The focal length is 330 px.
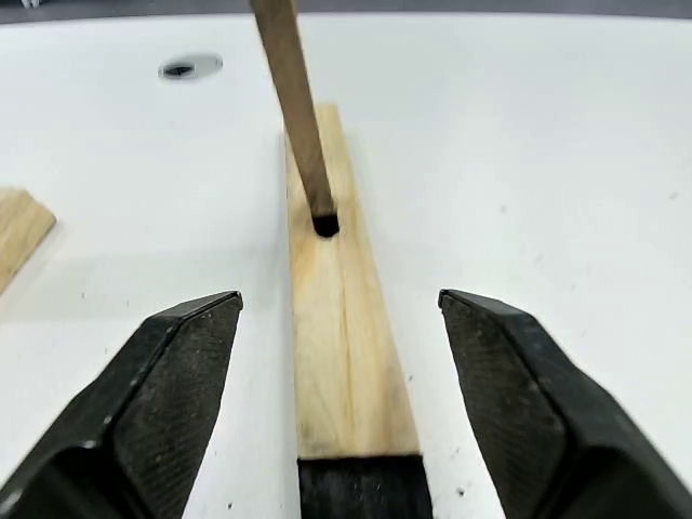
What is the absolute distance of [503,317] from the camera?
2.75 inches

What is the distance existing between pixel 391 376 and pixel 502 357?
0.048 m

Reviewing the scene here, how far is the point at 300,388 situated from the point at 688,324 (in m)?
0.173

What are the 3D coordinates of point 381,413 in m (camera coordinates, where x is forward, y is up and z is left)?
(0.101, -0.041, -0.012)

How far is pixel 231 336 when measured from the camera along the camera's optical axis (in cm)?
9.2

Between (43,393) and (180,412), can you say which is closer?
(180,412)

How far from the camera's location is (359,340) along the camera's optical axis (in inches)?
4.55

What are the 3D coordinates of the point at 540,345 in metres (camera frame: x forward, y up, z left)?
(0.063, -0.012, -0.038)

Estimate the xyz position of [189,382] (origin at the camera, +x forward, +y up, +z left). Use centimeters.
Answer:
(7.0, -2.2, 3.3)

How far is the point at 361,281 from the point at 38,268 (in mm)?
187

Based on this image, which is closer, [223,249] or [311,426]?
[311,426]

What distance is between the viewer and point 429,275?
0.164 meters

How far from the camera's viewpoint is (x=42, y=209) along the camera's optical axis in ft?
0.652

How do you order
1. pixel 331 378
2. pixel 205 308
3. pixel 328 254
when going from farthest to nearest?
1. pixel 328 254
2. pixel 331 378
3. pixel 205 308

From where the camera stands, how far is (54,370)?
0.484 ft

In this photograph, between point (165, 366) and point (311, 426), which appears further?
point (311, 426)

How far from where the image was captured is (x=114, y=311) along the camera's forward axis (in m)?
0.165

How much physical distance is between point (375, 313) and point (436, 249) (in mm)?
71

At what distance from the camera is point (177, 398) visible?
66 mm

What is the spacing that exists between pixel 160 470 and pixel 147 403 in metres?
0.013

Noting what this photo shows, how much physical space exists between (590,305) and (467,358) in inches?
4.33

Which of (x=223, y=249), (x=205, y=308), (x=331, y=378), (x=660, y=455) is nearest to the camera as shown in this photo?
(x=660, y=455)

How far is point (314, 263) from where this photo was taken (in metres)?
0.137
